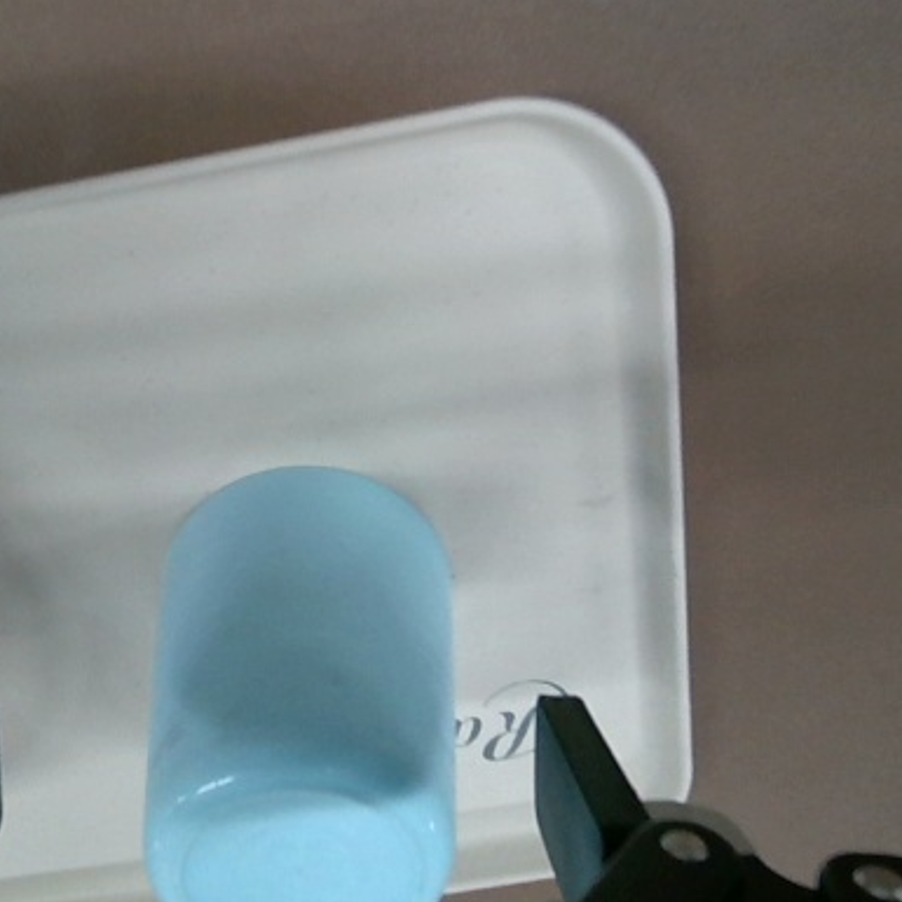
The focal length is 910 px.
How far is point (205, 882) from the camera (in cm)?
15.1
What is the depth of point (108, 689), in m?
0.244
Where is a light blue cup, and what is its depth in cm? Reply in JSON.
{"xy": [303, 786], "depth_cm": 14.4}
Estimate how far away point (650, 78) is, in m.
0.188
